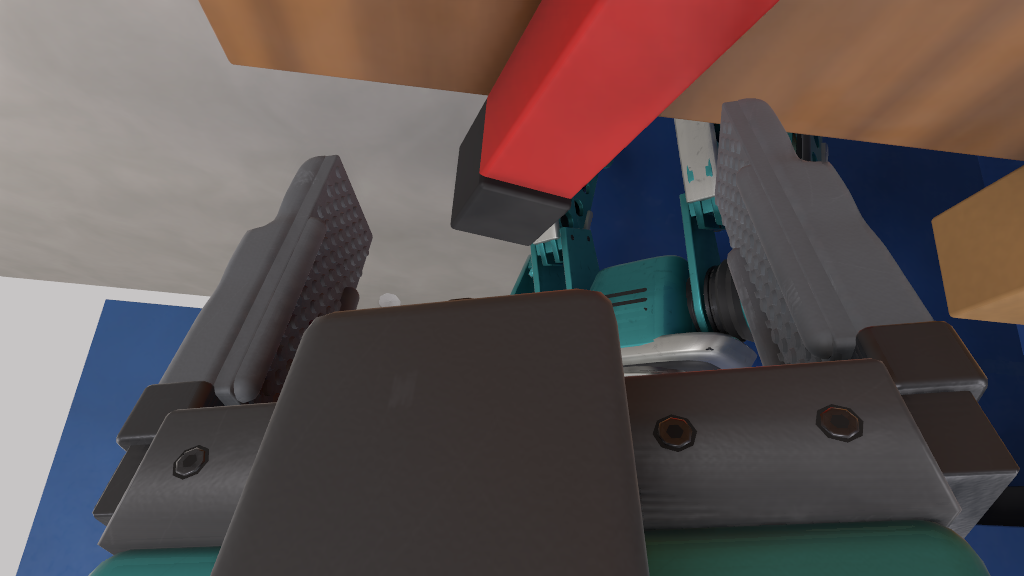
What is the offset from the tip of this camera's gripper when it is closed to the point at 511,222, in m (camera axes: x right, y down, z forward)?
(-0.005, 0.004, 0.074)

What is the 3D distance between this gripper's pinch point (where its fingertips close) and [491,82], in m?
0.075

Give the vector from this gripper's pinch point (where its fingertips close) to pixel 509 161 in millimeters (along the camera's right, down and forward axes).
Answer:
(-5, -13, 41)

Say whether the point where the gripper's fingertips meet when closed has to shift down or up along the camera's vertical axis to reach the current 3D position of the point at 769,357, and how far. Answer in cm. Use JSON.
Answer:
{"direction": "down", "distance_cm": 4.3}

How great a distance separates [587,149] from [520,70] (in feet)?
0.105

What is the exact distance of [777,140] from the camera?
0.123 metres

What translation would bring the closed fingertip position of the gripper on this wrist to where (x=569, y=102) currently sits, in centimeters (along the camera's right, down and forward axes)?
(1.1, -2.3, 1.0)

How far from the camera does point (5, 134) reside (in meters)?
1.937

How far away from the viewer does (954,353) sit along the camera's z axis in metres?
0.079

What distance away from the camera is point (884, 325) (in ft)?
0.275

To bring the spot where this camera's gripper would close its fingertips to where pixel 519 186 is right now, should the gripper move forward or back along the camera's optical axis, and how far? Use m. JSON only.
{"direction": "forward", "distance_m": 0.055}

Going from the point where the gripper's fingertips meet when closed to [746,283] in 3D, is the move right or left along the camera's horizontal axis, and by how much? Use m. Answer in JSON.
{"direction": "right", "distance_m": 0.046}

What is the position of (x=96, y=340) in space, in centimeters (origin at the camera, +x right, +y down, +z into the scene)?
(-128.0, 16.2, 182.3)

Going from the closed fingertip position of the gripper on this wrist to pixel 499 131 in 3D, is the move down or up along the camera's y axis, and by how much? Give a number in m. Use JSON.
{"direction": "up", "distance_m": 0.022}

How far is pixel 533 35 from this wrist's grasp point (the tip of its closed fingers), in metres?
0.051

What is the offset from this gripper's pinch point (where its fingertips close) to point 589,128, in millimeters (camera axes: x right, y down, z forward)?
(18, -18, 21)

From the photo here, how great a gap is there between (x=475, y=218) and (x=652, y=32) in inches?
4.19

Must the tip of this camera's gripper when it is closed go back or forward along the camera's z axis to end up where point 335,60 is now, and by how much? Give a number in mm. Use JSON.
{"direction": "forward", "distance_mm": 54}

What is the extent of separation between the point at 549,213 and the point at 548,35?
0.234ft

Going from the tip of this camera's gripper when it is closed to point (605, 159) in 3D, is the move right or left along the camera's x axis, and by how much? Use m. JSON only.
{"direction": "right", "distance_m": 0.026}
